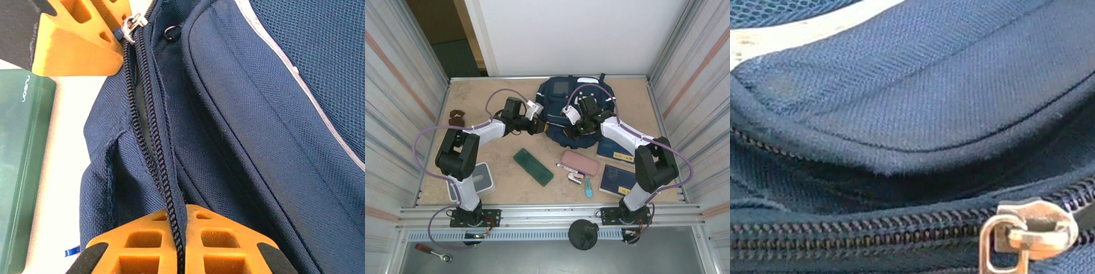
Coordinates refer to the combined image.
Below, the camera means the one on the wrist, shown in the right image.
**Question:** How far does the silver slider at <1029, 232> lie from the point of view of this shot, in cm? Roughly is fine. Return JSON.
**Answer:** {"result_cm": 8}

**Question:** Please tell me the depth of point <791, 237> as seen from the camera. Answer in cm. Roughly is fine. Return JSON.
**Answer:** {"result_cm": 9}

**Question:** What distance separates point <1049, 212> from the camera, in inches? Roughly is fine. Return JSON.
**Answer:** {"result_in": 3}

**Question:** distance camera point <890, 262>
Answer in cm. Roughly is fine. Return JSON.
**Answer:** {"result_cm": 9}

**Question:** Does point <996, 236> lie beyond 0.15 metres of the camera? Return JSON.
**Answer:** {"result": false}

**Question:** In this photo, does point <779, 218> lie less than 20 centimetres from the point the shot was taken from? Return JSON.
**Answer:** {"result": true}

